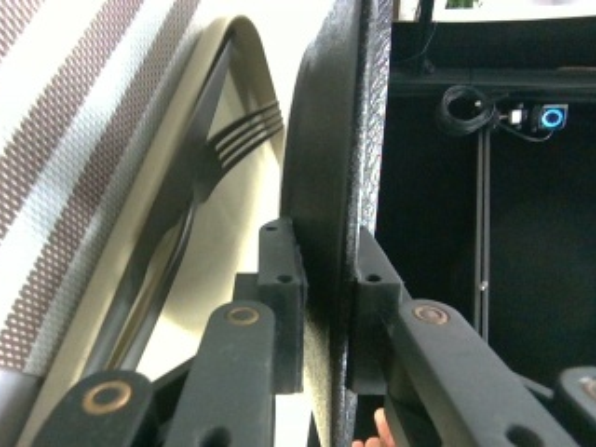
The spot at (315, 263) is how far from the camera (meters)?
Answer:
The spot at (315, 263) sits about 0.09m away.
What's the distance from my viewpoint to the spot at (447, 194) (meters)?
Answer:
Its depth is about 1.45m.
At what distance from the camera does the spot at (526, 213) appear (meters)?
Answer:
Close to 1.38m.
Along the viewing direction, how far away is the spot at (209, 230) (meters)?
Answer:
About 0.20m from the camera.
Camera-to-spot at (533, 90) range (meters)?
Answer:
It's 1.32m away.
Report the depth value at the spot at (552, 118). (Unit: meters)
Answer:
Roughly 1.31m from the viewpoint.
